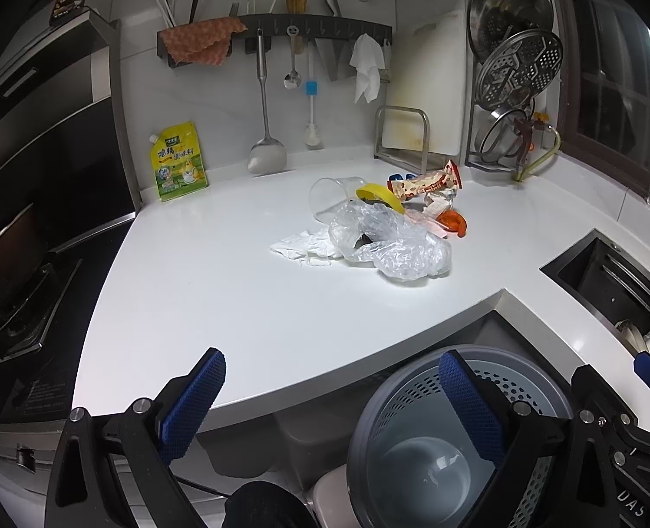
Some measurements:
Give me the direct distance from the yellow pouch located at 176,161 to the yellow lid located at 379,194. 501 millimeters
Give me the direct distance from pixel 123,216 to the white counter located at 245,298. 476 millimeters
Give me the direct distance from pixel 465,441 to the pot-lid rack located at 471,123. 687 millimeters
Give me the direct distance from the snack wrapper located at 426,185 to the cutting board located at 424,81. 354 millimeters
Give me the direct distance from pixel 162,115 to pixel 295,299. 576 millimeters
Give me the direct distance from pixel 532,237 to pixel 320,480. 568 millimeters
